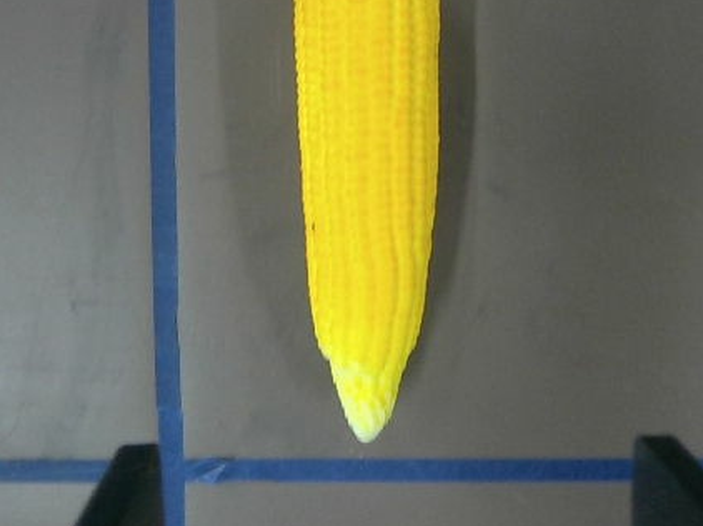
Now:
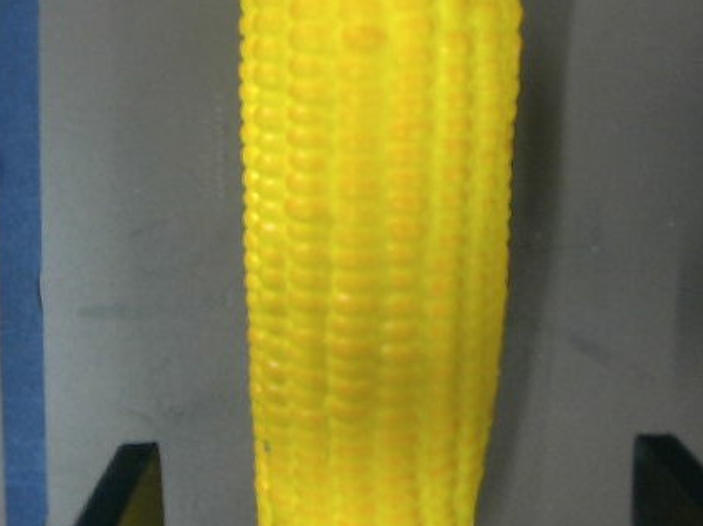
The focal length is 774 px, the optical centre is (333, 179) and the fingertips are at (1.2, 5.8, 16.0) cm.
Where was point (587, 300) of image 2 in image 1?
[494, 161]
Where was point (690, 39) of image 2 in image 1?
[543, 4]
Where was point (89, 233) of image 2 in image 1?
[204, 128]
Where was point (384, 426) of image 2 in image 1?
[375, 197]
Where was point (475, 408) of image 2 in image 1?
[422, 196]
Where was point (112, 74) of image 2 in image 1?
[216, 34]
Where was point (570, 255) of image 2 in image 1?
[483, 133]
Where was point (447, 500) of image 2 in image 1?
[409, 246]
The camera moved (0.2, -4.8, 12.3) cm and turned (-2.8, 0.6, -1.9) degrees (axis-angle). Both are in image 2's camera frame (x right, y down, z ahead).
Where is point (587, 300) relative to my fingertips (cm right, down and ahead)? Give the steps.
Same point in image 1: (494, 161)
Lens distortion: small
Corrected for the turn = (494, 161) rotated by (2.8, -0.6, 1.9) degrees = (487, 128)
Parallax in y = 128 - 300 = -172 px
Pixels from centre = 128 - 179 = -51 px
Depth = (focal length · move down - pixels from centre · move ahead) / parallax = (774 · (-4.8) - (-51) · 12.3) / (-172) = (-3715.2 - (-627.3)) / (-172) = -3087.9 / (-172) = 18.0 cm
Right of the camera = (x - centre x) · depth / focal length = (587 - 333) · 18.0 / 774 = 5.9 cm
Down from the camera = (y - centre y) · depth / focal length = (300 - 179) · 18.0 / 774 = 2.8 cm
From the fingertips = (right, down, depth) - fingertips = (5.9, 2.8, 18.0) - (1.2, 5.8, 16.0) = (4.7, -3.0, 2.0) cm
Would the fingertips close on that exact spot? no
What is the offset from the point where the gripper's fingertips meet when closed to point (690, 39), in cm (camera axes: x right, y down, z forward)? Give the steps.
Same point in image 1: (543, 4)
Lens distortion: small
Corrected for the turn = (543, 4) rotated by (2.8, -0.6, 1.9) degrees = (543, -29)
Parallax in x = 543 - 690 = -147 px
Pixels from centre = 543 - 333 = 210 px
Depth = (focal length · move right - pixels from centre · move ahead) / parallax = (774 · 0.2 - 210 · 12.3) / (-147) = (154.8 - 2583) / (-147) = -2428.2 / (-147) = 16.5 cm
Right of the camera = (x - centre x) · depth / focal length = (690 - 333) · 16.5 / 774 = 7.6 cm
Down from the camera = (y - centre y) · depth / focal length = (39 - 179) · 16.5 / 774 = -3.0 cm
From the fingertips = (right, down, depth) - fingertips = (7.6, -3.0, 16.5) - (1.2, 5.8, 16.0) = (6.4, -8.8, 0.5) cm
Would the fingertips close on that exact spot? no
